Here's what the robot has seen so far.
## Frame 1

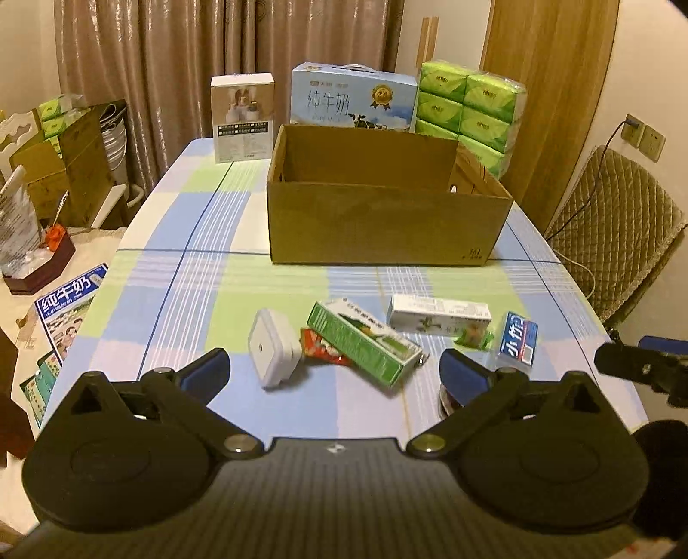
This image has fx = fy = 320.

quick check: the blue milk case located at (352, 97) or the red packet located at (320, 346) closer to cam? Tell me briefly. The red packet, by the look of it.
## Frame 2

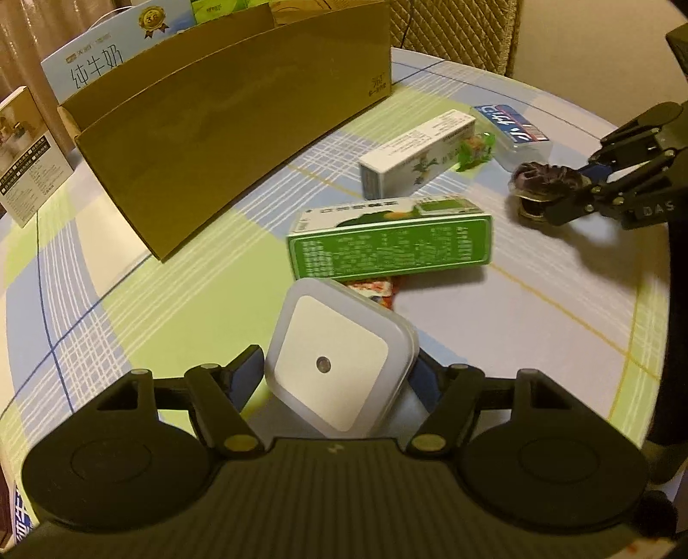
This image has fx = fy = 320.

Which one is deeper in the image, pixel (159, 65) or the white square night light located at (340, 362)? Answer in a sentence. Pixel (159, 65) is farther.
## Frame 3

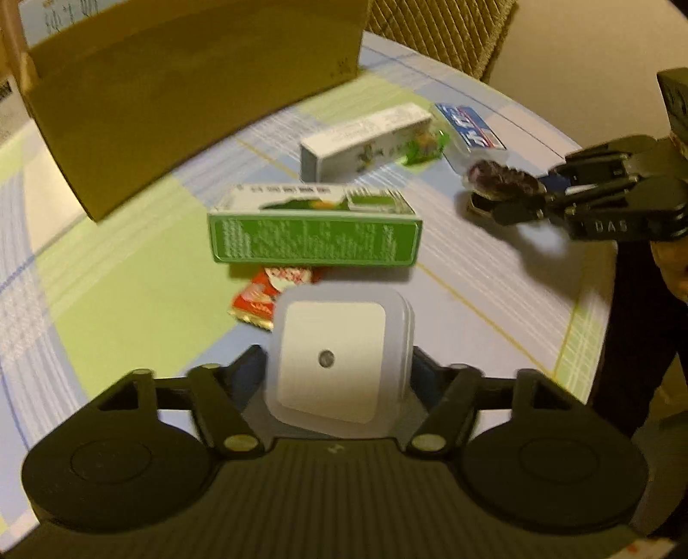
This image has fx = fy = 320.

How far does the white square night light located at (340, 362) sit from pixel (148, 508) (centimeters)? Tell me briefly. About 9.1cm, straight-line.
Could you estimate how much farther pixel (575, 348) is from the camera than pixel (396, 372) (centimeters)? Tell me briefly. Roughly 7.1cm.
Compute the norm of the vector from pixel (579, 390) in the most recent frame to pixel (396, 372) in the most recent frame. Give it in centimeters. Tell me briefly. About 16.6cm, straight-line.
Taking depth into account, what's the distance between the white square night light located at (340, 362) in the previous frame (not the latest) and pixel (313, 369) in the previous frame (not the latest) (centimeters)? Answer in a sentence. They're about 1.3cm apart.
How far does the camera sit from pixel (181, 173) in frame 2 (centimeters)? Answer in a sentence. It's roughly 20.9cm from the lens.
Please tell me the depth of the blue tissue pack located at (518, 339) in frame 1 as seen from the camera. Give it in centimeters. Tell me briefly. 33.6cm, roughly.
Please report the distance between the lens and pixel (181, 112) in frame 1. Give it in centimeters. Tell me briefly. Roughly 137.8cm from the viewpoint.
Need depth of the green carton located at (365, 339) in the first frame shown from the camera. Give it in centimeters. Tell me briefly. Depth: 30.5cm.
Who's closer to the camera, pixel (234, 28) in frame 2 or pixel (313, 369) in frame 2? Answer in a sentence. Pixel (313, 369) in frame 2 is closest.
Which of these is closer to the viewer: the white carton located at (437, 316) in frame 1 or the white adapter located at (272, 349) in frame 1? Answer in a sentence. It's the white adapter.
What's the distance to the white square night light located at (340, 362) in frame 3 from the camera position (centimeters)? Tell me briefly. Depth: 12.0cm.
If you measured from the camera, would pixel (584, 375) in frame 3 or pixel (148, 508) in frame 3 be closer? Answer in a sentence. The closer one is pixel (148, 508) in frame 3.
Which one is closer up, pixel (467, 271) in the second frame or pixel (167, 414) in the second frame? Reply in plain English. Pixel (167, 414) in the second frame, by the look of it.
